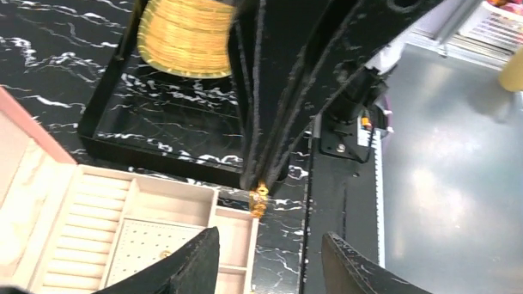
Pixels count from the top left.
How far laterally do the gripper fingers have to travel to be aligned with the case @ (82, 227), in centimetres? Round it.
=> left 22
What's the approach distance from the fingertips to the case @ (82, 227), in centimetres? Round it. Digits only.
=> 14
